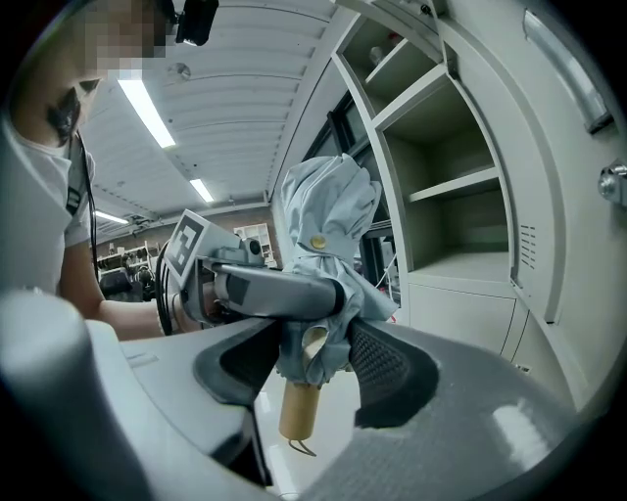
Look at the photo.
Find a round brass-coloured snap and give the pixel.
(316, 241)

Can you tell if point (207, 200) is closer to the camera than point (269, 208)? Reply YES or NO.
YES

